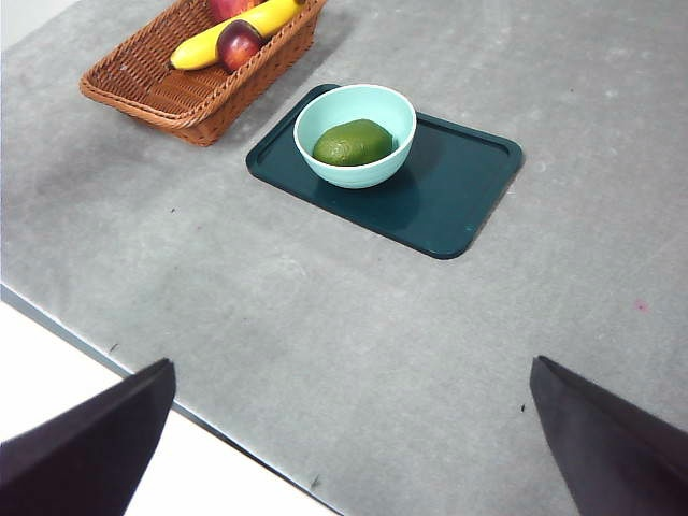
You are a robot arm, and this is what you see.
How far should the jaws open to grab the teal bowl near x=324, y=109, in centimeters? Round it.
It measures about 12 centimeters.
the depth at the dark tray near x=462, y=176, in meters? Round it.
0.49 meters or so.
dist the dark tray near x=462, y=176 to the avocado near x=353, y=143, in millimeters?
Best guess: 118 millimeters.
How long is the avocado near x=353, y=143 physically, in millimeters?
It's 79 millimeters long.
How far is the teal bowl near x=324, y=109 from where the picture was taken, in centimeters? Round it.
I'd say 50 centimeters.
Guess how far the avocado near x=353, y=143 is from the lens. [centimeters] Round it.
47 centimeters.
